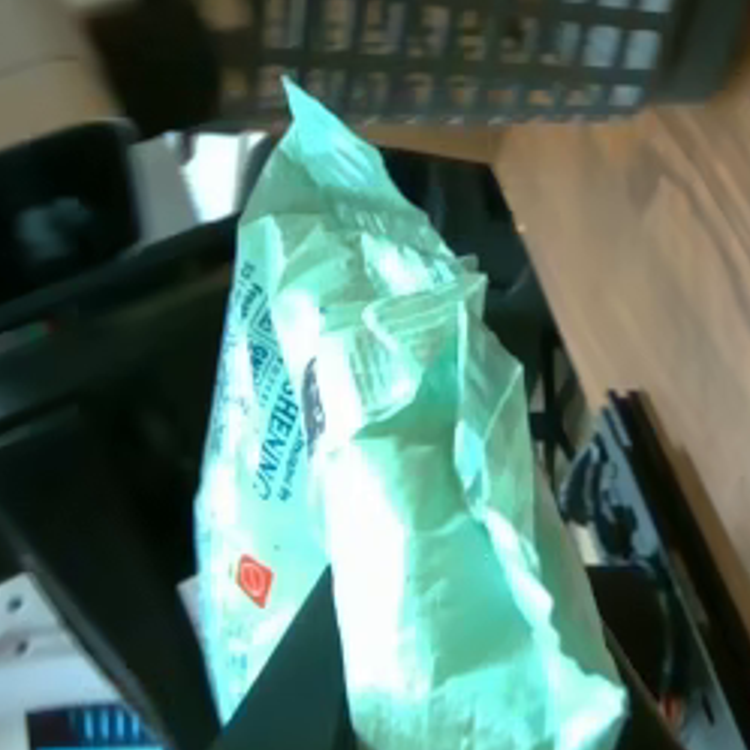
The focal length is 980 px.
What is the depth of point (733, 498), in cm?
47.8
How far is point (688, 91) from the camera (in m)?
0.519
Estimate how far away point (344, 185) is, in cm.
11.7
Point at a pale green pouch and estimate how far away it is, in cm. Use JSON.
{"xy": [480, 670], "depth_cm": 6.9}
